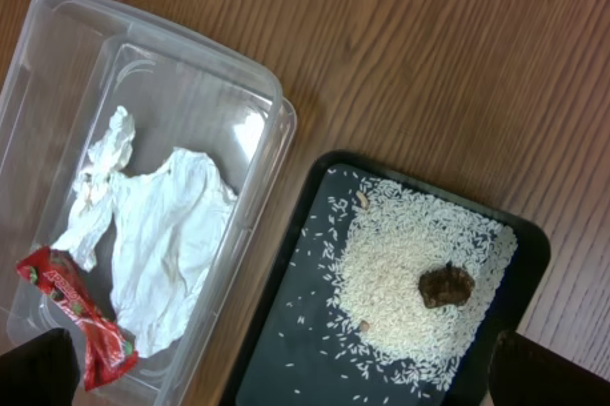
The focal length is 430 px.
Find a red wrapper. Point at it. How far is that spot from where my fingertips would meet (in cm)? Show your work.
Where the fingertips would meet: at (280, 354), depth: about 9.5 cm
Red wrapper: at (72, 310), depth: about 37.7 cm
Ahead = object depth - fingertip depth = 37.7 - 9.5 = 28.2 cm
Right of the fingertips: about -18.3 cm
Down from the fingertips: about 6.7 cm
Total distance = sqrt(ahead^2 + right^2 + down^2) = sqrt(28.2^2 + (-18.3)^2 + 6.7^2) = 34.3 cm
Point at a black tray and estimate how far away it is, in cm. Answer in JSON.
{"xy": [299, 370], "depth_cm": 39.3}
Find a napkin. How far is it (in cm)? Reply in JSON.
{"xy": [159, 245], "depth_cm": 38.5}
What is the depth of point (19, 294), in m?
0.420
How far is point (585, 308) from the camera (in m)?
0.352
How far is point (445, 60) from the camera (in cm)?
35.5
